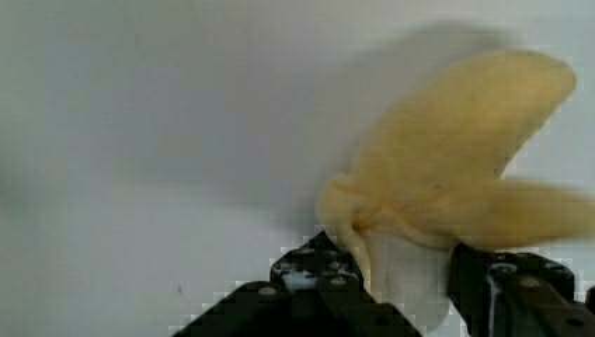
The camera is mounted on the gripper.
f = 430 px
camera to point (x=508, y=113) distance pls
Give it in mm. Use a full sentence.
The distance between the lens and point (x=508, y=113) is 161mm.
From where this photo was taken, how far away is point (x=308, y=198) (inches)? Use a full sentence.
In this image, the depth of point (x=308, y=198) is roughly 7.2in.
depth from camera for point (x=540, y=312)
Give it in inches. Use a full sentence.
The camera sees point (x=540, y=312) at a depth of 3.8in.
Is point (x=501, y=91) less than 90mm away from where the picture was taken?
no
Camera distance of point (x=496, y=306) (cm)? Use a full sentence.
Along the camera's viewing axis, point (x=496, y=306) is 12.4cm out.
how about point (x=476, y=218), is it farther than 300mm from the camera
no
